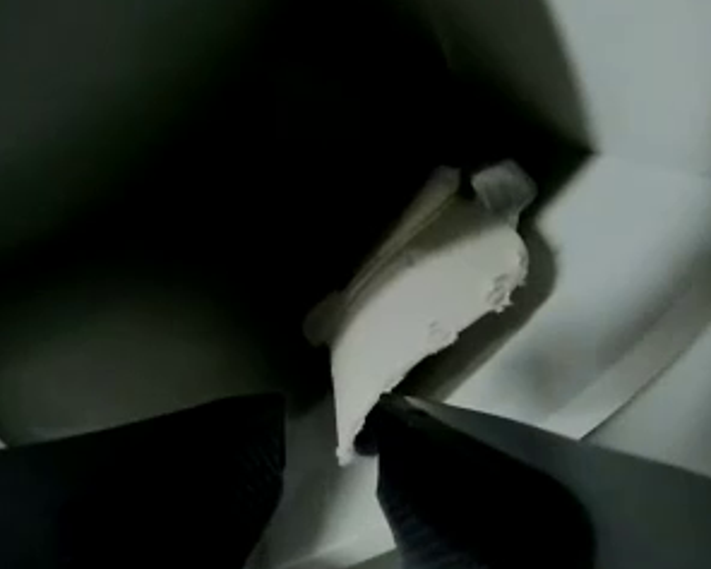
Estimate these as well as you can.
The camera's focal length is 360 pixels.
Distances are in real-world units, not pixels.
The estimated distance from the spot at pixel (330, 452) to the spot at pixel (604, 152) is 0.205 metres.
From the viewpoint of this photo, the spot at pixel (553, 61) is 0.135 metres away.
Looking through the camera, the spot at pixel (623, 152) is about 0.143 metres away.
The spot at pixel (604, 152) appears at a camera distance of 0.157 metres.
